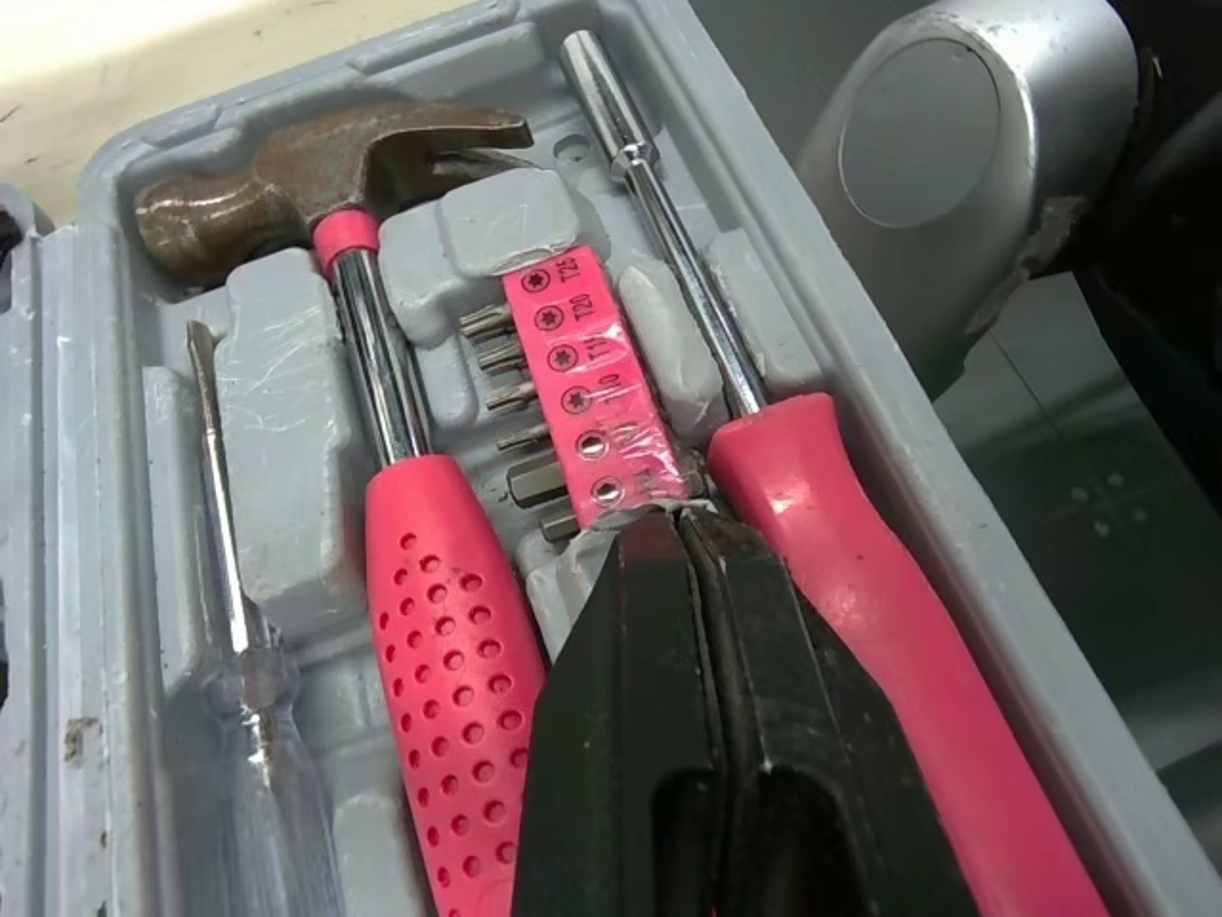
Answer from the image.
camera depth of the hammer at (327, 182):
12.9cm
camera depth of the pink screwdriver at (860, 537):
9.2cm
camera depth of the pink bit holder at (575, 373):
10.8cm
